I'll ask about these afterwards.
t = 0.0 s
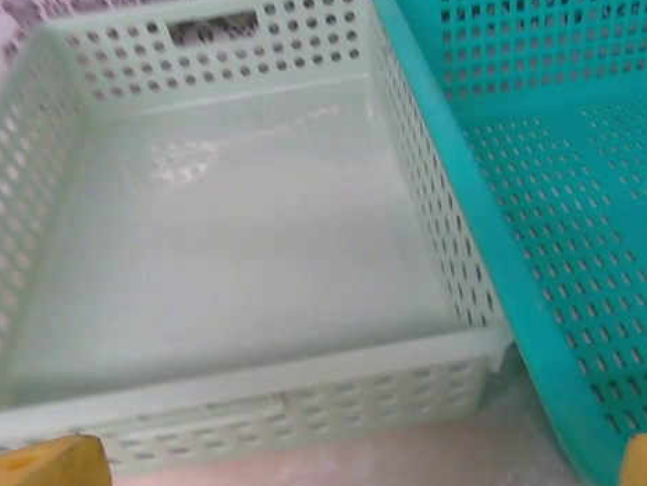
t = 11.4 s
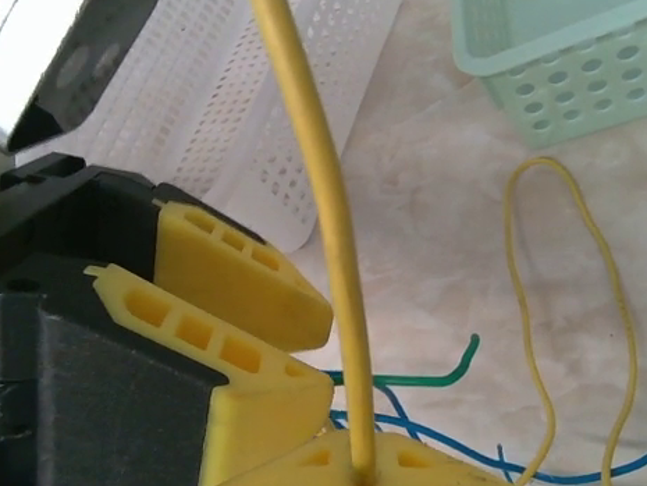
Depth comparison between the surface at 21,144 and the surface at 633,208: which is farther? The surface at 633,208.
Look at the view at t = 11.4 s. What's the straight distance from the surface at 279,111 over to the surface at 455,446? About 0.188 meters.
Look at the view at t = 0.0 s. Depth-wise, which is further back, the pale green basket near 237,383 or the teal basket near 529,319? The pale green basket.
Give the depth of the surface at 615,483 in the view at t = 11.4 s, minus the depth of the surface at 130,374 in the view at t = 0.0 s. -0.084 meters.
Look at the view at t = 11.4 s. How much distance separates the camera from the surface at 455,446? About 0.249 meters.
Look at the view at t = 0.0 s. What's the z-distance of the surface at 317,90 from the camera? About 0.446 meters.
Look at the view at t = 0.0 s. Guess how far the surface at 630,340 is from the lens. About 0.258 meters.
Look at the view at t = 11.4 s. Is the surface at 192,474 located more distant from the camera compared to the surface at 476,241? No.
